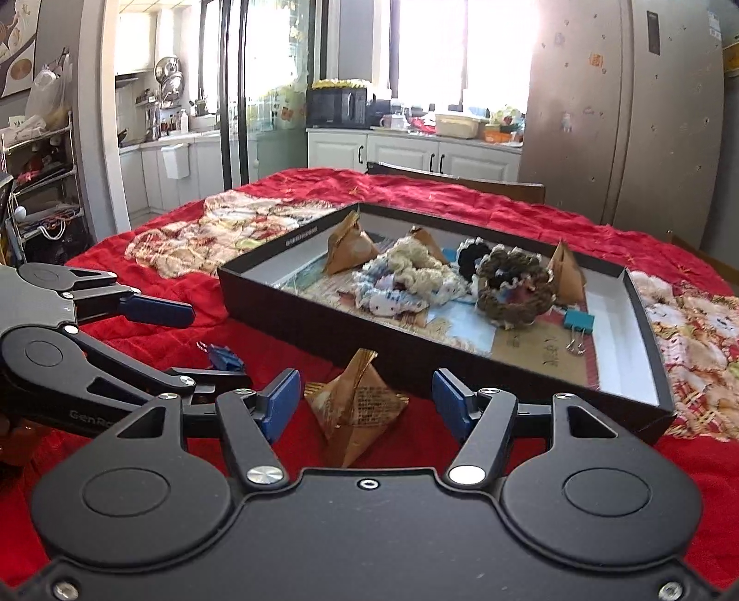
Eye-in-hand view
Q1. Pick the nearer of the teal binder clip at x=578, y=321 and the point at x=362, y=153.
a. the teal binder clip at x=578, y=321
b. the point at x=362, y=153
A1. a. the teal binder clip at x=578, y=321

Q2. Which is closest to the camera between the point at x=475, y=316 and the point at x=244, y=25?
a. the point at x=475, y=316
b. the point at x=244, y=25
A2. a. the point at x=475, y=316

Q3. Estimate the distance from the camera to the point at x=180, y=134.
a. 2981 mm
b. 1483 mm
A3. a. 2981 mm

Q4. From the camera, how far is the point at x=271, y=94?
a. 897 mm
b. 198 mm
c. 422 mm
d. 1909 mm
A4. d. 1909 mm

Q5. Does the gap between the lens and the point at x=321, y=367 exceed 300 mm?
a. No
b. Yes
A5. a. No

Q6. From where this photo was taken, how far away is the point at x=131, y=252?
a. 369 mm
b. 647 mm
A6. a. 369 mm

